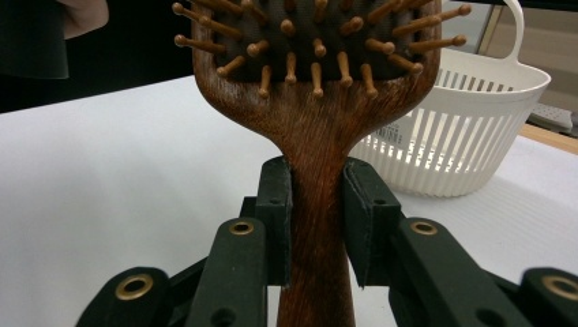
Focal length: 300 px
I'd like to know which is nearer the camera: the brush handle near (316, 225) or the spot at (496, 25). brush handle near (316, 225)
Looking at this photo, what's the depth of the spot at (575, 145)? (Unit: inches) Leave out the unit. 14.1
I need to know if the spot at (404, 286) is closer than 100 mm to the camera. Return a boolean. true
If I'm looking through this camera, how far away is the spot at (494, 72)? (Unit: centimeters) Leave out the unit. 26.6
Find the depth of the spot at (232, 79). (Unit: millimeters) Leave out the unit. 86
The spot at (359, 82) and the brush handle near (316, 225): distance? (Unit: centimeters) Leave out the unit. 4.3
